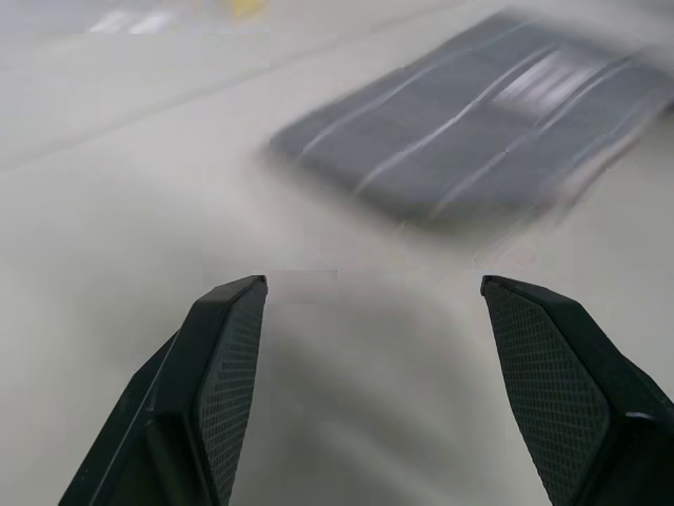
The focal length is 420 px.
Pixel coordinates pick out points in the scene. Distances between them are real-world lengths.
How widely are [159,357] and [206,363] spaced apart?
0.034 feet

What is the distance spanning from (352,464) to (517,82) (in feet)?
0.80

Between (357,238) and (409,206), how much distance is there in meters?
0.03

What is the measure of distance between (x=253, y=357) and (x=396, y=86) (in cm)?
20.7

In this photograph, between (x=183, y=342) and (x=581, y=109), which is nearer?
(x=183, y=342)

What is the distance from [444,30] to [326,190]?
0.658 feet

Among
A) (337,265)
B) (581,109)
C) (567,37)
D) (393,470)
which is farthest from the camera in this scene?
(567,37)

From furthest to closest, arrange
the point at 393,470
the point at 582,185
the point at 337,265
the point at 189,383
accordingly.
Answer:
the point at 582,185 > the point at 337,265 > the point at 393,470 > the point at 189,383

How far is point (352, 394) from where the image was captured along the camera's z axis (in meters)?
0.11

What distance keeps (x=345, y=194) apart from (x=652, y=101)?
8.20 inches

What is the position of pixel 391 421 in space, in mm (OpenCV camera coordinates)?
(14, 44, 110)

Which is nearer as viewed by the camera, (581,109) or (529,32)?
(581,109)

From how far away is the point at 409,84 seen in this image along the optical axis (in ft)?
0.82

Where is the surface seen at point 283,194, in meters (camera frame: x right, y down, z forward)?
(-0.023, -0.026, 0.180)

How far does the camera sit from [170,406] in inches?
2.29

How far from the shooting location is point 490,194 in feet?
0.60

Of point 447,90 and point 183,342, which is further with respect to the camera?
point 447,90

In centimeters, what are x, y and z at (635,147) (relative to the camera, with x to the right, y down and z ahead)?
(15.6, -5.6, 21.6)

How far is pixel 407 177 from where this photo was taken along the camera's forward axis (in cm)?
19.0

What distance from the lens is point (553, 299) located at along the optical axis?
0.257 ft

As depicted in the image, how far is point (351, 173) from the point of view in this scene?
0.19 metres

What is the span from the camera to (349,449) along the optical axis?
0.348ft

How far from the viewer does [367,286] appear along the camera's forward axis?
145mm
